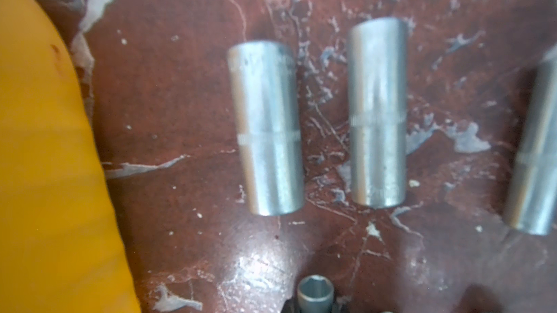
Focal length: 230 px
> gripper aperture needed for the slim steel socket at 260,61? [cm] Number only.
1.9
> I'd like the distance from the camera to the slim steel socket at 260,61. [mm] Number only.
62
